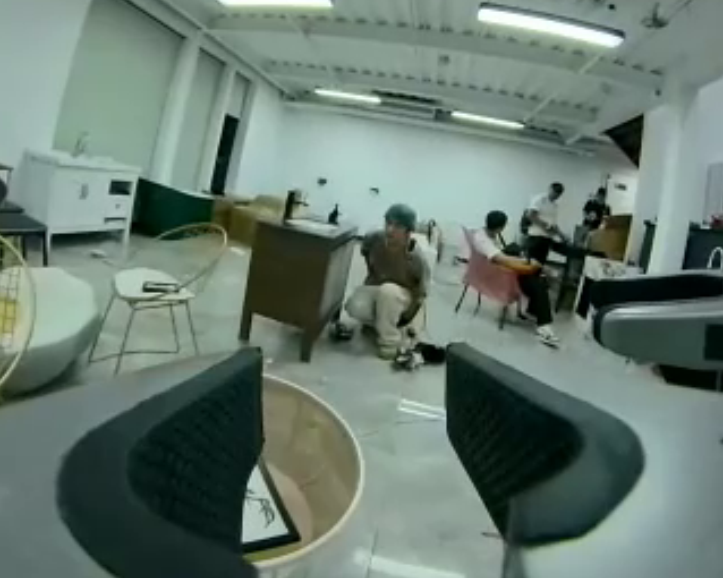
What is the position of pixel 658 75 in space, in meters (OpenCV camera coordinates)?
(3.186, -1.964, 2.451)

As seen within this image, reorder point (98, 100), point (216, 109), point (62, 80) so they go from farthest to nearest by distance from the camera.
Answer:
point (216, 109) → point (98, 100) → point (62, 80)

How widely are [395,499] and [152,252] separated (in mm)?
3008

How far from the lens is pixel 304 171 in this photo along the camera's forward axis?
473.6cm

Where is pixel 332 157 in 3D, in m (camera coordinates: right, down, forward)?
(-0.425, -1.870, 4.647)

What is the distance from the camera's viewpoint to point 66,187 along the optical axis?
217.9 cm

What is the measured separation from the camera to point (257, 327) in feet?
7.40

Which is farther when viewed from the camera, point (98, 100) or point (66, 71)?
point (98, 100)

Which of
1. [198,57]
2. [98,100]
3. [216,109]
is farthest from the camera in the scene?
[216,109]

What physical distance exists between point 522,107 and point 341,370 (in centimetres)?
423.1

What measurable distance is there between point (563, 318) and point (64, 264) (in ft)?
16.10

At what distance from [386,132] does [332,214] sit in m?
2.71

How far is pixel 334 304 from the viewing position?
7.737 feet

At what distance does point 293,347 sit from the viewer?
2134mm

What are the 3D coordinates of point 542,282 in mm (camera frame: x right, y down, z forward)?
(1637, 1, 2977)

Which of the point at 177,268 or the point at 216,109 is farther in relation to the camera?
the point at 216,109

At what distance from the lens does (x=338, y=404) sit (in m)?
1.70

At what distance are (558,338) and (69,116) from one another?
5.16m

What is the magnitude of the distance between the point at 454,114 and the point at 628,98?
2268mm

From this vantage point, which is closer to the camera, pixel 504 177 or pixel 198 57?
pixel 198 57

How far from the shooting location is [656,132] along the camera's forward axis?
9.595 ft

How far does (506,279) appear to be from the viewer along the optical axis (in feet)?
10.12

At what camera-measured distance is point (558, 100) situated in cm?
389.5
